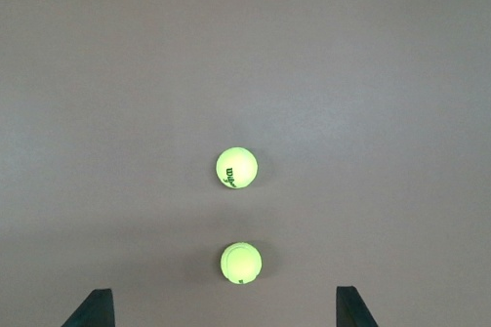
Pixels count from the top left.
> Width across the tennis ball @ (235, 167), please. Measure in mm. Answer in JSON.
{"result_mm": 66}
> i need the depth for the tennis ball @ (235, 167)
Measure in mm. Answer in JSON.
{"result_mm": 598}
